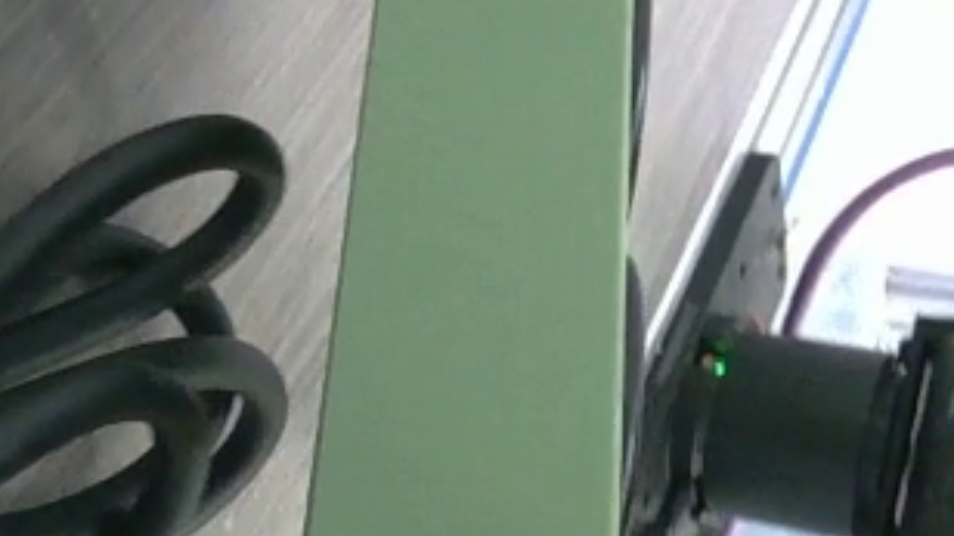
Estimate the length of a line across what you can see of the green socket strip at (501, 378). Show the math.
True span: about 2.8 cm
Endpoints: (328, 369), (628, 386)
Apparent span = sqrt((628 - 328)^2 + (386 - 369)^2) = 300 px
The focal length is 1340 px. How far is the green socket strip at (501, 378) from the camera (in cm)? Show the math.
Distance from the camera = focal length * true span / apparent span = 1340 * 2.8 / 300 = 12.5 cm
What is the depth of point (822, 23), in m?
0.532
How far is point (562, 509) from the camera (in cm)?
12.0
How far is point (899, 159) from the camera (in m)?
0.728
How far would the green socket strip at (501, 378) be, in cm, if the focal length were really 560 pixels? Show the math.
Distance from the camera = focal length * true span / apparent span = 560 * 2.8 / 300 = 5.2 cm
